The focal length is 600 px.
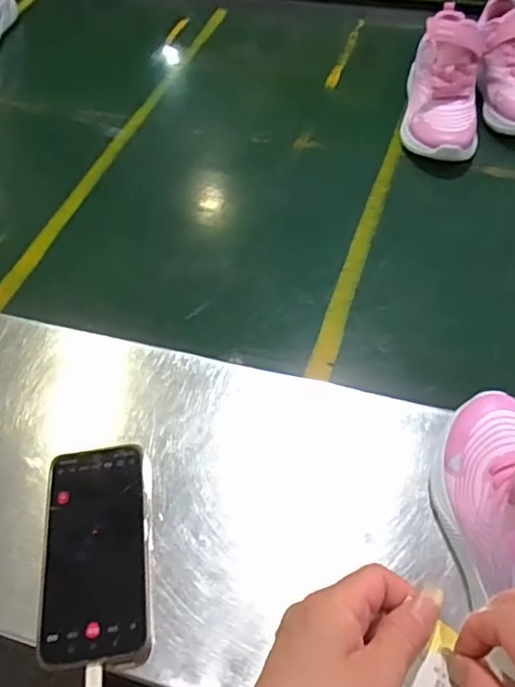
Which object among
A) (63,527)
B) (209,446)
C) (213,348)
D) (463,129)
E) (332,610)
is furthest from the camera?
(463,129)

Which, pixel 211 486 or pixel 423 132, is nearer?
pixel 211 486

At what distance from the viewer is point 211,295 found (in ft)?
2.014

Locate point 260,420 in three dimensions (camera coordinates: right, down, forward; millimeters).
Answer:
(3, 68, 518)

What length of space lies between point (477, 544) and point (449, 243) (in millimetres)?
359

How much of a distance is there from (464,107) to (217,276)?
0.346m

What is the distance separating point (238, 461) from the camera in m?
0.491

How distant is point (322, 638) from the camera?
251mm

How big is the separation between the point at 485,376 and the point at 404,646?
13.53 inches

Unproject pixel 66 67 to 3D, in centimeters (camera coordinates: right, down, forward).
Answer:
(-30.6, -43.8, 100.4)

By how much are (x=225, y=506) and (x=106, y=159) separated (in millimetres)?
469

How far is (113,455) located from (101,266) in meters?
0.245

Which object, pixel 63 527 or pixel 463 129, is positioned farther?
pixel 463 129

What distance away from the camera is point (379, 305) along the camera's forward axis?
60.6cm

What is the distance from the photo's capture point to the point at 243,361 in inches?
22.37

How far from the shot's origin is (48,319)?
1.974ft

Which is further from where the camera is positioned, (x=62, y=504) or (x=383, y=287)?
(x=383, y=287)

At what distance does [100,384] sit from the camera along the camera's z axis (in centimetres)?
53.4

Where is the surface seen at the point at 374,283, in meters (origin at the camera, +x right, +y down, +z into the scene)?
(0.120, -0.060, 0.621)

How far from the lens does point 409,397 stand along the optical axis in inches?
21.61

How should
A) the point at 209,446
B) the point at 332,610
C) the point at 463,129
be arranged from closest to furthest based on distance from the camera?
the point at 332,610
the point at 209,446
the point at 463,129

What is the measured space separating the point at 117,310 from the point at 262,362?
156mm

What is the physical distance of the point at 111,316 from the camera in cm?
59.7
